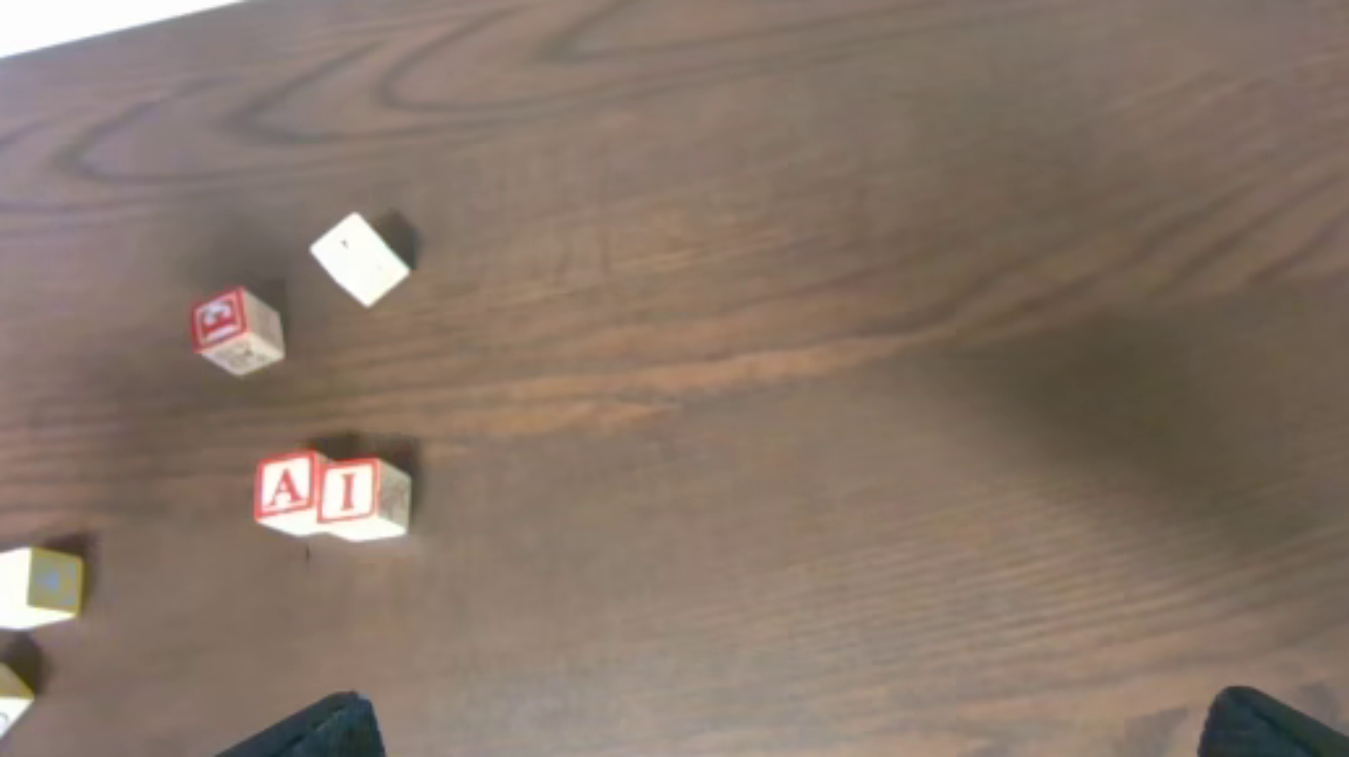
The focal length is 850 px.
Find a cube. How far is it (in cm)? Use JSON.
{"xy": [365, 485], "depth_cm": 39.1}
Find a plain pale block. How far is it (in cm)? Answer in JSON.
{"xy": [354, 252], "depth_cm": 43.7}
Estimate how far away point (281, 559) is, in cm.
41.7
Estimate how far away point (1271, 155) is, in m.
0.43
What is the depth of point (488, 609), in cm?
39.7
